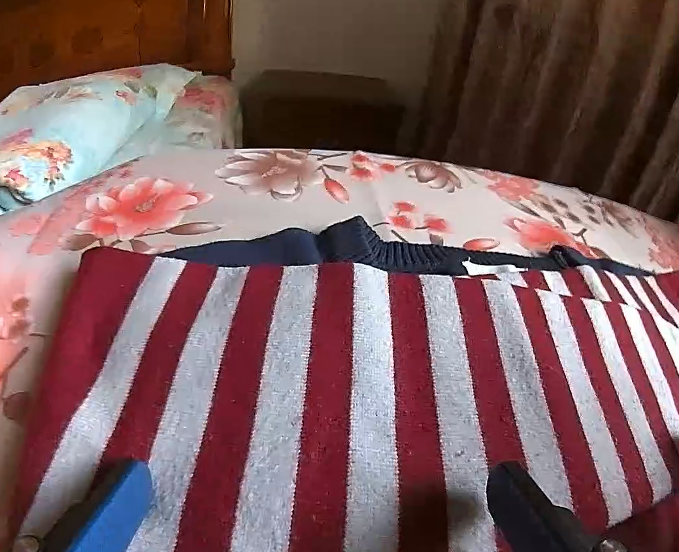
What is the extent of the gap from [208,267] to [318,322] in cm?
6.4

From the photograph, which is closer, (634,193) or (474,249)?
(474,249)

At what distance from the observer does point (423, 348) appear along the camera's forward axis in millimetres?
156

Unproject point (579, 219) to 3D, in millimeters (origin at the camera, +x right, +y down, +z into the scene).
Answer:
(215, -59, 315)

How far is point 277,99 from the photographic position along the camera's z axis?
4.003ft

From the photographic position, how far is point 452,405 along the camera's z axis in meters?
0.137

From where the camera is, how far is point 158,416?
0.118m

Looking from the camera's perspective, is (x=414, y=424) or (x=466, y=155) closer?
(x=414, y=424)

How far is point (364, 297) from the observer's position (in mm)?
171

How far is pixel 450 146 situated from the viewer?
1265 millimetres

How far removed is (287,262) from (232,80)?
1.430 m

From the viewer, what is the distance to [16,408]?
0.125m

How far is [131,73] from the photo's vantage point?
3.215ft

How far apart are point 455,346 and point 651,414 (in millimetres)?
109

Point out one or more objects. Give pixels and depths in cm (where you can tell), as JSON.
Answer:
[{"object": "red-and-white striped sweater", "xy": [323, 379], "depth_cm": 13.9}, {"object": "wooden headboard", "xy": [81, 19]}, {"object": "navy collar", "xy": [362, 244], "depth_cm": 20.9}]

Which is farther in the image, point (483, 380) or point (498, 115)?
point (498, 115)

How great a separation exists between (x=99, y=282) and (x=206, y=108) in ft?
3.336

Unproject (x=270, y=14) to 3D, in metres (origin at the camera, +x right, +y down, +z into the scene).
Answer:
(-0.240, -1.011, 1.279)
